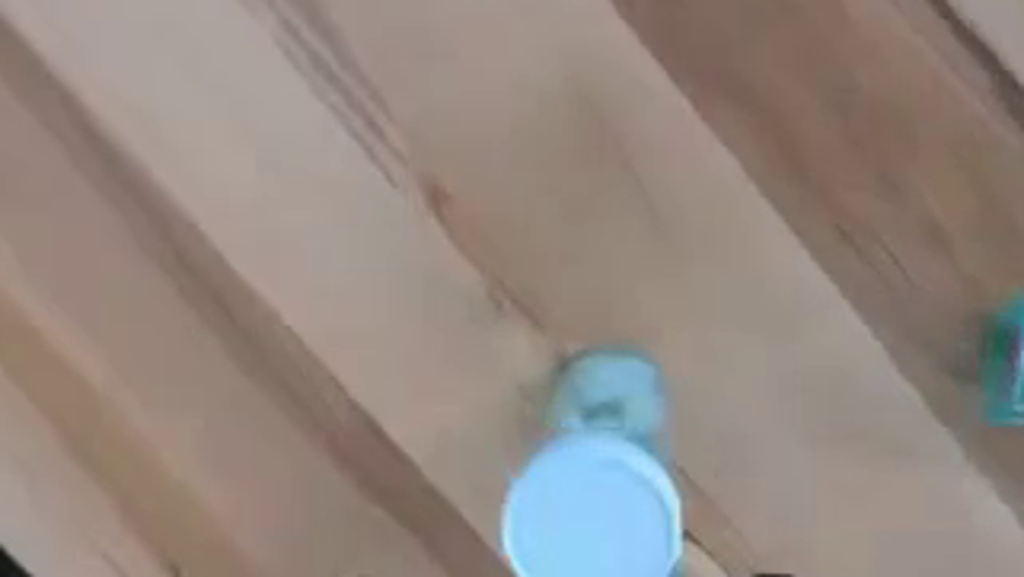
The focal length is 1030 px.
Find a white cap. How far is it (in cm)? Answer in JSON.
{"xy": [591, 508], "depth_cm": 14.8}
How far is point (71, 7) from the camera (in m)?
0.20
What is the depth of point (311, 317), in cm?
21.1
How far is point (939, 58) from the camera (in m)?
0.18
